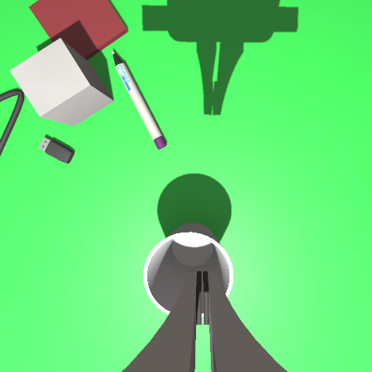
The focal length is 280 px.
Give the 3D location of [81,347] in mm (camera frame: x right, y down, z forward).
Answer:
(-127, 197, 351)

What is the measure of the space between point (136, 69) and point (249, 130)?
0.144 m

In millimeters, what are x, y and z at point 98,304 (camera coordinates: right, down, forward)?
(-104, 143, 345)

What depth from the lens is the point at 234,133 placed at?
316 mm

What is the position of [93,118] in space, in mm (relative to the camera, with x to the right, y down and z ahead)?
(-103, -77, 326)

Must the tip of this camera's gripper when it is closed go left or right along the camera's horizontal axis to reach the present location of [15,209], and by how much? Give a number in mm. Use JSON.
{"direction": "left", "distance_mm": 206}

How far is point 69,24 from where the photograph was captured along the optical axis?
31.1 centimetres

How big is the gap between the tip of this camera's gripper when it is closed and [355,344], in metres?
0.317

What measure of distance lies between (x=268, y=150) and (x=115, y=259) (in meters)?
0.221

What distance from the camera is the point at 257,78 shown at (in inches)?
12.16

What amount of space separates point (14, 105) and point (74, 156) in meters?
0.087

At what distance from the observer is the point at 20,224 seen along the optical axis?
0.343 metres

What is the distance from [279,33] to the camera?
0.994 ft

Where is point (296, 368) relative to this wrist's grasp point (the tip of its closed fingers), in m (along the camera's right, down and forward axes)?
(0.129, 0.179, 0.202)

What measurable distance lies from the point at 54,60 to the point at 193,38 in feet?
0.478

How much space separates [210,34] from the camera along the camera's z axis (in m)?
0.309

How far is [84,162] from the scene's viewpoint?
33.1 cm

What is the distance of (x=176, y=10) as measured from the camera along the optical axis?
12.17 inches

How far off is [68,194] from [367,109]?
0.359m

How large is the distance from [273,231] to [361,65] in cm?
21.4

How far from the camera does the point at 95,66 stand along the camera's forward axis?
32.1 centimetres
